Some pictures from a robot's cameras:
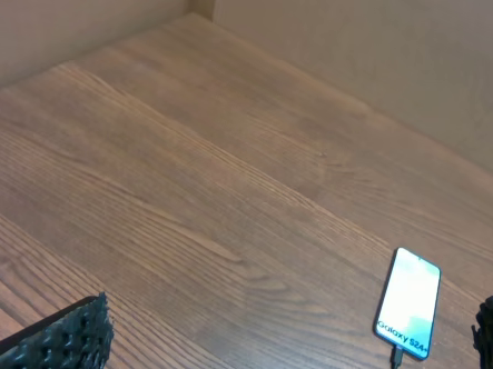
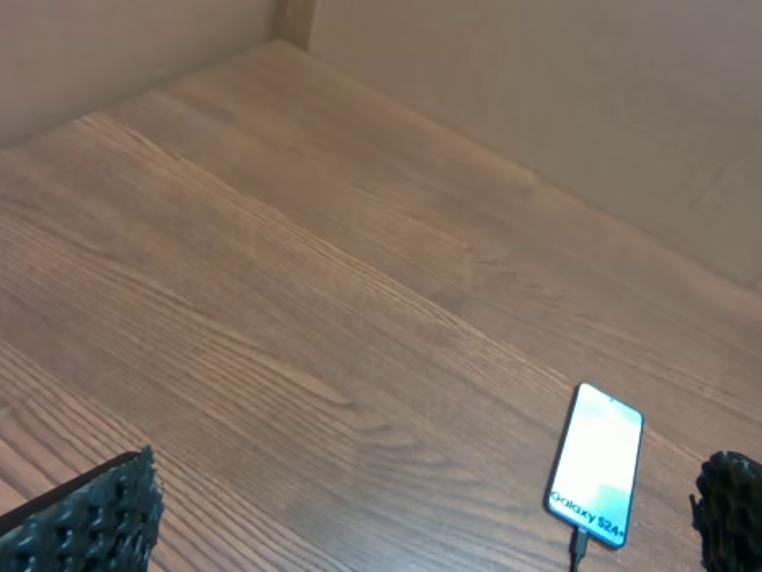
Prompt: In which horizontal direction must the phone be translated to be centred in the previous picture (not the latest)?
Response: left

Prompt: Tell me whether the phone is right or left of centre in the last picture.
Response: right

